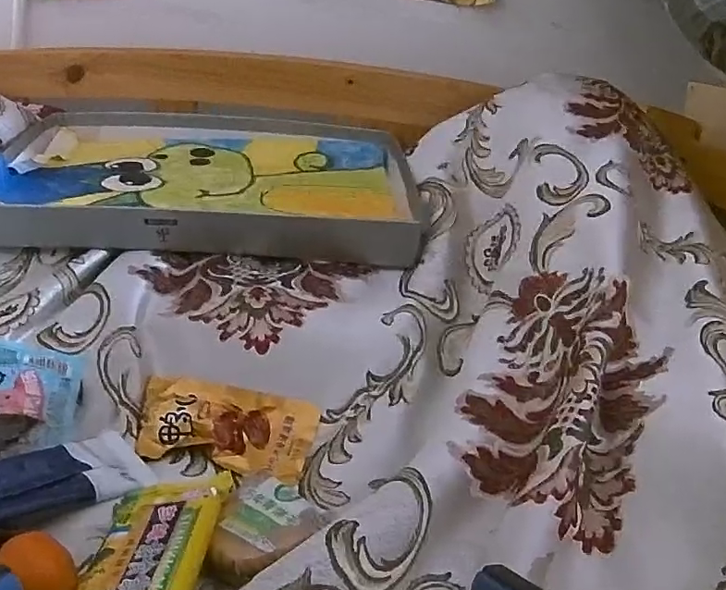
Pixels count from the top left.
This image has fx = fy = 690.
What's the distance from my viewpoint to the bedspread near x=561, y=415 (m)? 0.31 meters.
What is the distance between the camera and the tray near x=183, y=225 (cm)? 47 centimeters.
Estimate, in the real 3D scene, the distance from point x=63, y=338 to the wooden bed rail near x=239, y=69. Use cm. 39 centimeters.
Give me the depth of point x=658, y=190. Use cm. 50 centimeters.
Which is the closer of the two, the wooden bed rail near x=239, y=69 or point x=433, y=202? Point x=433, y=202.
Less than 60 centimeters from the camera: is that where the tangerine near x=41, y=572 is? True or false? True.
